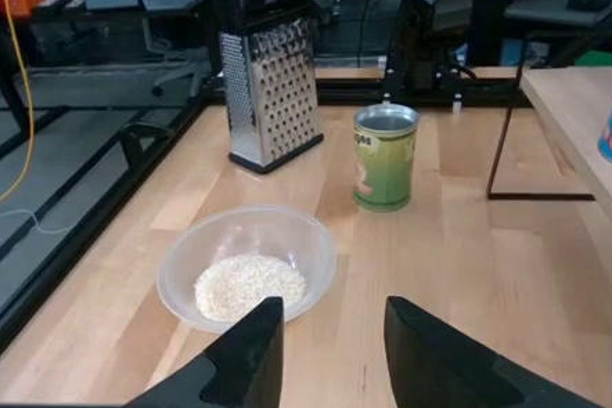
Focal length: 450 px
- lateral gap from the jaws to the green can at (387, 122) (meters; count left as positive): -0.09
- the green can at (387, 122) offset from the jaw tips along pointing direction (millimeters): 397
